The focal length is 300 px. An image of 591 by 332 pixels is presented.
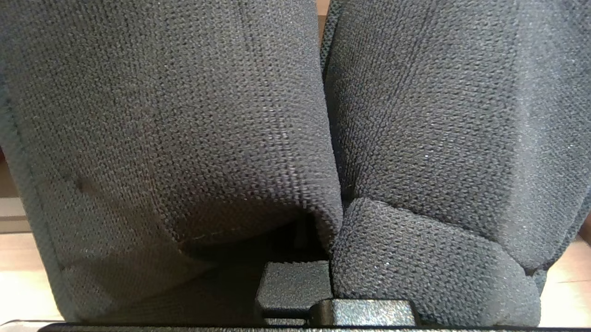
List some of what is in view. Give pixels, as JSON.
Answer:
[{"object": "slippers", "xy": [184, 138]}]

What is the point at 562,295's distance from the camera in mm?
778

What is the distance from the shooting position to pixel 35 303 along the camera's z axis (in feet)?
2.356

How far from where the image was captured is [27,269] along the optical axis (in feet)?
2.562

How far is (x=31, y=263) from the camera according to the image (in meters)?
0.795

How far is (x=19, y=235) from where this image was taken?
860 millimetres

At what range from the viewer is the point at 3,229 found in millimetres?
851
